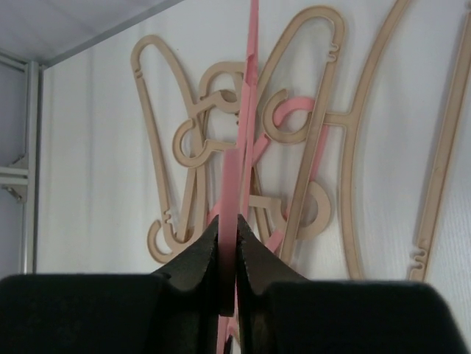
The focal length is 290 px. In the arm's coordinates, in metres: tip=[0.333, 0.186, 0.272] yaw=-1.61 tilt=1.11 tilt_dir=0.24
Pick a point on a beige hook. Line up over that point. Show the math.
Beige hook: pixel (427, 231)
Going straight down, the gripper lands at: (323, 225)
Error right in the picture ≈ 0.109 m
Error up in the picture ≈ -0.008 m
Picture right, in the arm's axes = (cos(yaw), sin(yaw)) = (cos(-1.61), sin(-1.61)) = (-0.039, -0.999)
Picture up, in the arm's axes = (-sin(yaw), cos(yaw)) = (0.999, -0.039)
Move = error right × picture right + error up × picture up = 0.109 × (-0.039, -0.999) + (-0.008) × (0.999, -0.039) = (-0.012, -0.109) m
Target = tip + move = (0.333, 0.186) + (-0.012, -0.109) = (0.321, 0.077) m
Length of the move = √((-0.012)² + (-0.109)²) = 0.110 m
Already lined up (within 0.02 m)? 0.110 ≥ 0.02, so no
